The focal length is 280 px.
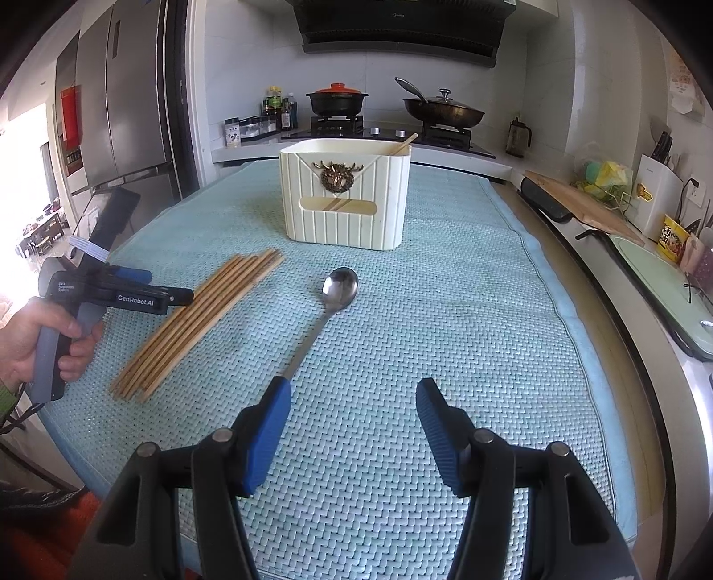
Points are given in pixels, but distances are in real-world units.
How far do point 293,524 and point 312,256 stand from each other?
282 mm

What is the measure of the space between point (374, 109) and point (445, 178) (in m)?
0.77

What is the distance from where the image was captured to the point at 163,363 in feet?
0.66

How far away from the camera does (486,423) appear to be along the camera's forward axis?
0.17 meters

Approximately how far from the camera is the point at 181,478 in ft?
0.19

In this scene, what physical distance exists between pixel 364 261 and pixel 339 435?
20.7 centimetres

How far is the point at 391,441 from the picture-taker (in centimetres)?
16.8

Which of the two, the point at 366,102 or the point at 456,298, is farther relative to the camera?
the point at 366,102

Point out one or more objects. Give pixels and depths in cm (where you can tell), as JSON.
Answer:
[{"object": "black pot", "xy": [337, 101], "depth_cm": 81.3}, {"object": "cutting board", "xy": [584, 205]}, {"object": "wok", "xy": [441, 112], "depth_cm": 73.0}, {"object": "fridge", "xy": [120, 98]}]

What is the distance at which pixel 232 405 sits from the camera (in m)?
0.18

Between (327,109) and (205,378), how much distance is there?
105.0 cm

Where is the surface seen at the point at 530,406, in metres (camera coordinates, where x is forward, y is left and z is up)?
(0.181, -0.147, -0.081)

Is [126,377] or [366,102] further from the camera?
[366,102]

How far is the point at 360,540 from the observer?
0.12 m

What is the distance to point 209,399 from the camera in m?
0.18

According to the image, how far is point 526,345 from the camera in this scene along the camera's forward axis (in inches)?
9.02

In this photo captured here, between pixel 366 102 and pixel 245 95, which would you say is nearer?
pixel 245 95

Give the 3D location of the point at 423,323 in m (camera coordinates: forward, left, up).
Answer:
(0.252, -0.067, -0.014)
